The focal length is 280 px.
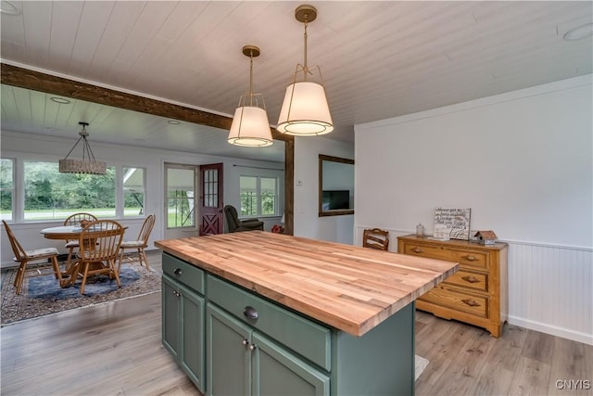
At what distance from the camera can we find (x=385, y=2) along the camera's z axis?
157 centimetres

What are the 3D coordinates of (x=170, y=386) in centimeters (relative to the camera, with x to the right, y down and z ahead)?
(-84, 125, 185)

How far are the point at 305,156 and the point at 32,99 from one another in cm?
357

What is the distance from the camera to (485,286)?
102 inches

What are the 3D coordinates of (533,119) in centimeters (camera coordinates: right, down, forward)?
(230, -77, 270)

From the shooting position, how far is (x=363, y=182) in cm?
412

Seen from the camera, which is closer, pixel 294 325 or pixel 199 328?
pixel 294 325

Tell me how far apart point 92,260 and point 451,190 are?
4603 mm

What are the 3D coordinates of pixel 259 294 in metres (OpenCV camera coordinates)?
(-0.16, 0.42, 1.21)

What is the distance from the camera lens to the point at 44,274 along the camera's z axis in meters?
4.33

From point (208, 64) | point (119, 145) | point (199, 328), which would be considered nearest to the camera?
point (199, 328)

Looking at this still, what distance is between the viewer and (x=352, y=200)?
5.95 metres

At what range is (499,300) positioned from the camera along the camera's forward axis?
2.53m

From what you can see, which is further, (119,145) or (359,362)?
(119,145)

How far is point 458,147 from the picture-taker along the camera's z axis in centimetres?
320

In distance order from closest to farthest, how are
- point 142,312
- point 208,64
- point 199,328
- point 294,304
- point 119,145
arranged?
point 294,304 < point 199,328 < point 208,64 < point 142,312 < point 119,145

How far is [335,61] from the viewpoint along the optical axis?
2248mm

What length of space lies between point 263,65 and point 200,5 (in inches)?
30.1

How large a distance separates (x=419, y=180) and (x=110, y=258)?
422 cm

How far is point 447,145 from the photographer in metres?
3.28

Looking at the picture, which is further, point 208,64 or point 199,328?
point 208,64

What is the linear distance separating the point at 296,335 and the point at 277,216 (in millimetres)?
7733

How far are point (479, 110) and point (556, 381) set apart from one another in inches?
97.8
